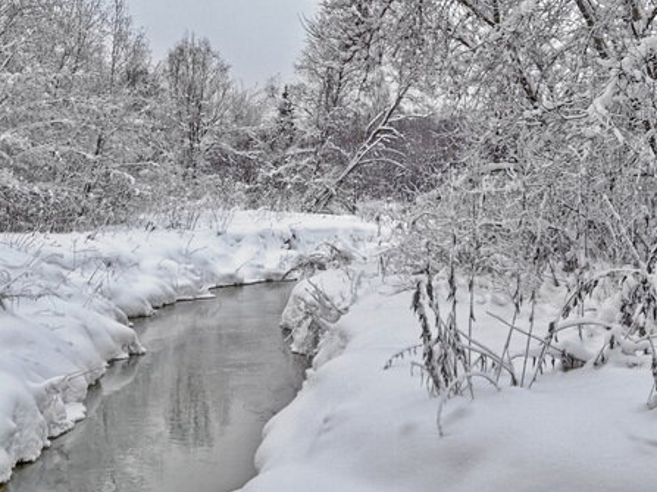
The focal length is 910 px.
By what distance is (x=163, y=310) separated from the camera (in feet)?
47.8

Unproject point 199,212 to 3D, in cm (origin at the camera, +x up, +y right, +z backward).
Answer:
(96, -348, -2462)

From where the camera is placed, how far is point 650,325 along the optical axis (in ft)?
15.7

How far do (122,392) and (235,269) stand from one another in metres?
9.75

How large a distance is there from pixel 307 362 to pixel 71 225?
41.3ft

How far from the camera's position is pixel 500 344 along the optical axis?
6113mm

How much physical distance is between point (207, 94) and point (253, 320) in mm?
23569

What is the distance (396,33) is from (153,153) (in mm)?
17860

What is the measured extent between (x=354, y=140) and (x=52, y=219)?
30.9ft

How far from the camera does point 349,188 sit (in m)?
23.0

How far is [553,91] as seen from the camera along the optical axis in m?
8.11

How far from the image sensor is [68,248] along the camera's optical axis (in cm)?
1453

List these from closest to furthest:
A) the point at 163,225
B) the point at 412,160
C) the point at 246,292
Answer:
the point at 412,160 < the point at 246,292 < the point at 163,225

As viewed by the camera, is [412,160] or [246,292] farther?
[246,292]

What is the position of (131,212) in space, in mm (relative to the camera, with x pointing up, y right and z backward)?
(916, -5062, -23517)

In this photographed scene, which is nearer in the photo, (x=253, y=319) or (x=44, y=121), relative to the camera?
(x=253, y=319)

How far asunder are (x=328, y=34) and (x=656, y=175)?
489 centimetres

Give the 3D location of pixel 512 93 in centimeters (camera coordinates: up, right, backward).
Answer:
(141, 169, -823)

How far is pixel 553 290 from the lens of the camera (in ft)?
25.2

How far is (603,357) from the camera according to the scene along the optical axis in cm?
499

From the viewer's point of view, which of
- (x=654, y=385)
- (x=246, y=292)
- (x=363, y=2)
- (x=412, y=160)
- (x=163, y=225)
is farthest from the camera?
(x=163, y=225)

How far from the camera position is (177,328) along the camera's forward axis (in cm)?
1296
